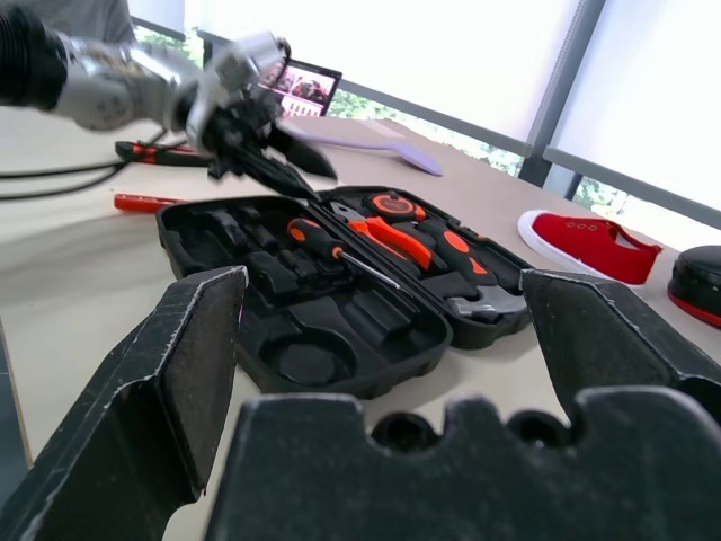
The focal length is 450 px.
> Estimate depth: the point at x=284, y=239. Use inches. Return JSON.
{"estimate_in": 15.5}
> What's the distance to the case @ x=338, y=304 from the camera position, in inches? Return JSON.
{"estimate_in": 12.9}
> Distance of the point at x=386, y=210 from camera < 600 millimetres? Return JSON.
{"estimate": true}
